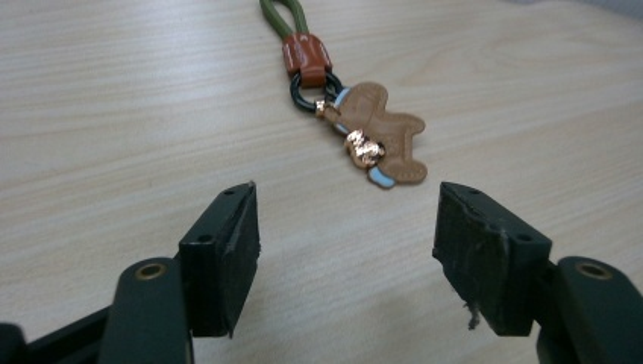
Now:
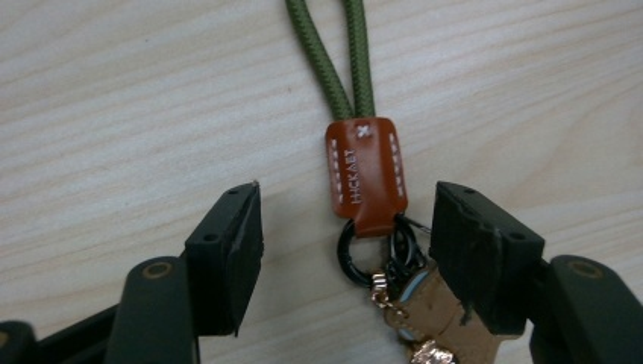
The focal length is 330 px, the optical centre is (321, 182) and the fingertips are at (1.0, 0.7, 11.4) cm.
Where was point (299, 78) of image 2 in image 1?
[267, 34]
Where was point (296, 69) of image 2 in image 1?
[265, 31]
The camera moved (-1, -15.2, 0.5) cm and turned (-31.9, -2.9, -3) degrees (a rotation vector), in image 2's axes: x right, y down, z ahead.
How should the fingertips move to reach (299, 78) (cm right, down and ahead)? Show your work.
Same point in image 1: (267, 34)
Lens distortion: small
With the camera's turn undone = (267, 34) rotated by (31.9, 2.9, 3) degrees = (276, -309)
Shift in y = -309 − 78 = -387 px
Pixels from centre = -309 − 182 = -491 px
Depth = (focal length × move down − pixels from centre × move ahead) ÷ shift = (330 × (-15.2) − (-491) × 0.5) ÷ (-387) = (-5016 − (-245.5)) ÷ (-387) = -4770.5 ÷ (-387) = 12.3 cm
Right of the camera = (x − centre x) × depth ÷ focal length = (299 − 321) × 12.3 ÷ 330 = -0.8 cm
Down from the camera = (y − centre y) × depth ÷ focal length = (78 − 182) × 12.3 ÷ 330 = -3.9 cm
Offset = (right, down, depth) − fingertips = (-0.8, -3.9, 12.3) − (1.0, 0.7, 11.4) = (-1.8, -4.6, 0.9) cm
If I closed now, would that point be between the fingertips? no
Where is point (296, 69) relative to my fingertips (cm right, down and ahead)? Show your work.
Same point in image 1: (265, 31)
Lens distortion: small
With the camera's turn undone = (265, 31) rotated by (31.9, 2.9, 3) degrees = (272, -317)
Shift in y = -317 − 69 = -386 px
Pixels from centre = -317 − 182 = -499 px
Depth = (focal length × move down − pixels from centre × move ahead) ÷ shift = (330 × (-15.2) − (-499) × 0.5) ÷ (-386) = (-5016 − (-249.5)) ÷ (-386) = -4766.5 ÷ (-386) = 12.3 cm
Right of the camera = (x − centre x) × depth ÷ focal length = (296 − 321) × 12.3 ÷ 330 = -0.9 cm
Down from the camera = (y − centre y) × depth ÷ focal length = (69 − 182) × 12.3 ÷ 330 = -4.2 cm
Offset = (right, down, depth) − fingertips = (-0.9, -4.2, 12.3) − (1.0, 0.7, 11.4) = (-1.9, -4.9, 0.9) cm
If I closed now, would that point be between the fingertips? no
